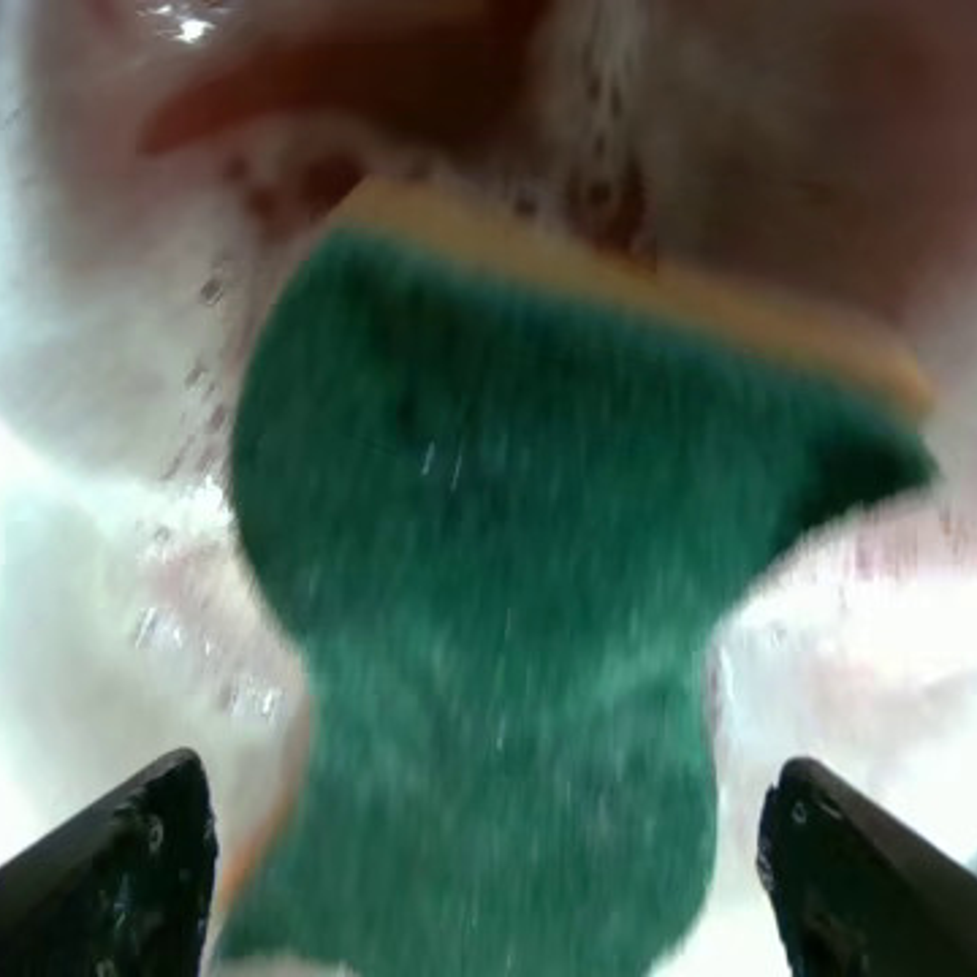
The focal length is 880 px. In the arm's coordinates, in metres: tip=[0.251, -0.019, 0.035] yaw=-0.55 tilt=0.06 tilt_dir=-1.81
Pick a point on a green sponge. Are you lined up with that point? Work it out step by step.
Green sponge: at (511, 568)
Where the gripper would land: (476, 646)
Error right in the picture ≈ 0.004 m
Error up in the picture ≈ 0.012 m
Picture right, in the arm's axes = (cos(yaw), sin(yaw)) = (cos(-0.55), sin(-0.55)) = (0.853, -0.523)
Picture up, in the arm's axes = (-sin(yaw), cos(yaw)) = (0.523, 0.853)
Move = error right × picture right + error up × picture up = 0.004 × (0.853, -0.523) + 0.012 × (0.523, 0.853) = (0.010, 0.008) m
New position = tip + move = (0.251, -0.019) + (0.010, 0.008) = (0.261, -0.011) m
Length of the move = √(0.010² + 0.008²) = 0.013 m
Lined up (within 0.02 m)? 0.013 < 0.02, so yes
